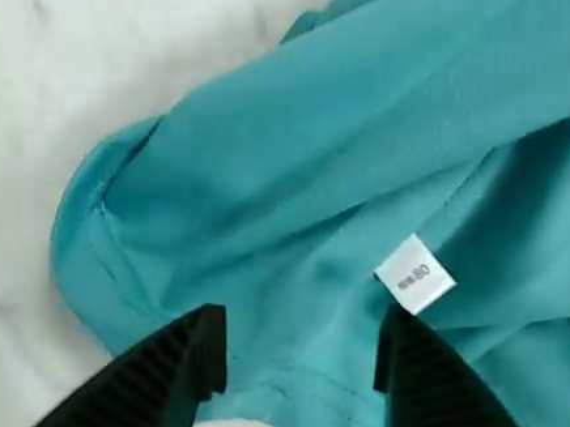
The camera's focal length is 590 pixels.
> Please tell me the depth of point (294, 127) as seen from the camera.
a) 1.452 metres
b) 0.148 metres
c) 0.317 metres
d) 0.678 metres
b) 0.148 metres
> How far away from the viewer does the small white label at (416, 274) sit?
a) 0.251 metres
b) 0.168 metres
b) 0.168 metres
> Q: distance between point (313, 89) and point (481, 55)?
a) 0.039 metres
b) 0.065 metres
a) 0.039 metres
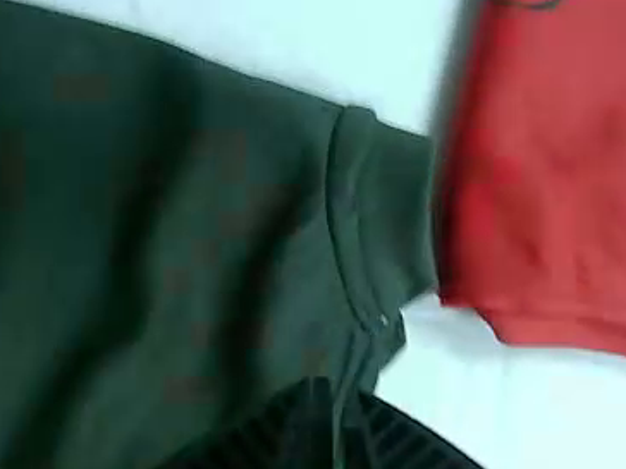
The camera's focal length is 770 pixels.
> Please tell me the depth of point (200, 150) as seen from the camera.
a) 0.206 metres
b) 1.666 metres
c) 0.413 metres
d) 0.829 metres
a) 0.206 metres
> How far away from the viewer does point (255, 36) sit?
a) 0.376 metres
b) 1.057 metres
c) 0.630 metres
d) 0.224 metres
d) 0.224 metres
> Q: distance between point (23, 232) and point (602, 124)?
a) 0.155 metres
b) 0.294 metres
a) 0.155 metres
